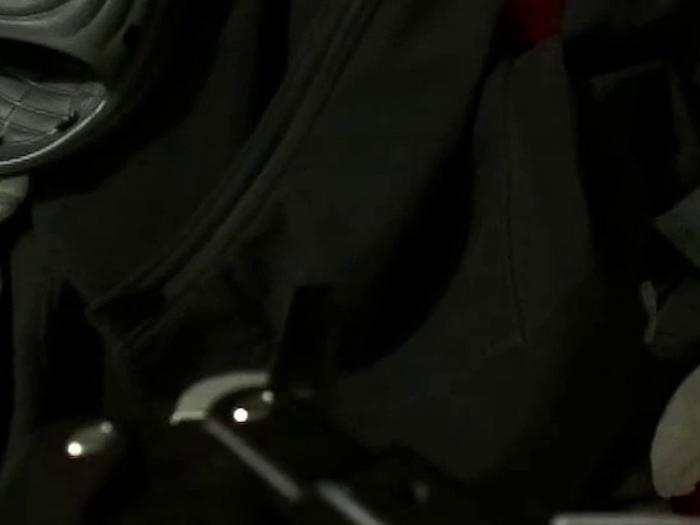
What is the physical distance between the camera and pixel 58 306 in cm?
47.0

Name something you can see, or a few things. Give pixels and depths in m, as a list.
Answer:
- black slide sandal [44, 10]: 0.444 m
- black garment [383, 189]: 0.425 m

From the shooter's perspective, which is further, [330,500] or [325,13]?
[325,13]

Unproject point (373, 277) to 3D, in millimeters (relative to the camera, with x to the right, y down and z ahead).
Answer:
(11, 7, 435)

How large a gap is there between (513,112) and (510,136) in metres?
0.011

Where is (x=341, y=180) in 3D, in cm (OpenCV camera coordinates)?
(-0.3, -3.8, 43.3)

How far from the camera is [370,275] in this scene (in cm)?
43.4

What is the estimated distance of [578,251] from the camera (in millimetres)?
374

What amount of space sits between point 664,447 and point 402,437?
0.186m

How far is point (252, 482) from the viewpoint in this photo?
107 millimetres

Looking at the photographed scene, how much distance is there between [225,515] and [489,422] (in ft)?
0.968

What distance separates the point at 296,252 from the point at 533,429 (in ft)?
0.456

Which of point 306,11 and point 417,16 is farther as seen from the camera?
point 306,11

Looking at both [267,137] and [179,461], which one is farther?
[267,137]

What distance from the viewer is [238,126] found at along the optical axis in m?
0.466

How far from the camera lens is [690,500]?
54.5 cm

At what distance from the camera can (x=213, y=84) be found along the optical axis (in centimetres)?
47.3

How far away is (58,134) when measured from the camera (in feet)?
1.510
